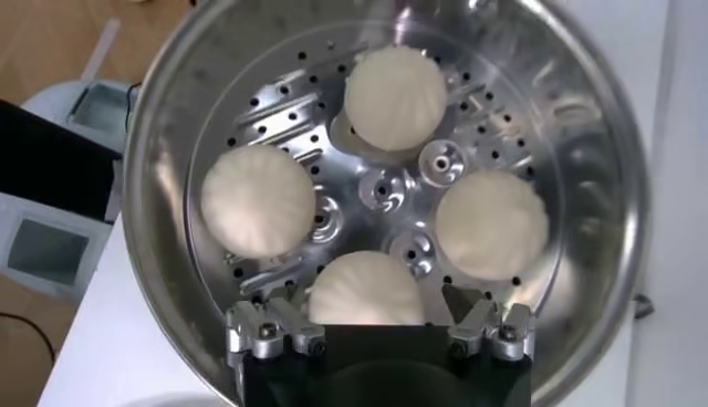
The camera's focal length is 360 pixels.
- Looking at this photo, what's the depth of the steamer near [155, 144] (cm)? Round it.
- 21cm
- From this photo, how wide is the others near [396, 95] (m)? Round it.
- 0.07m
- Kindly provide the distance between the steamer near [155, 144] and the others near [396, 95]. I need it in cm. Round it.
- 15cm
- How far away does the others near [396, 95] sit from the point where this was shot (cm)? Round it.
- 25cm
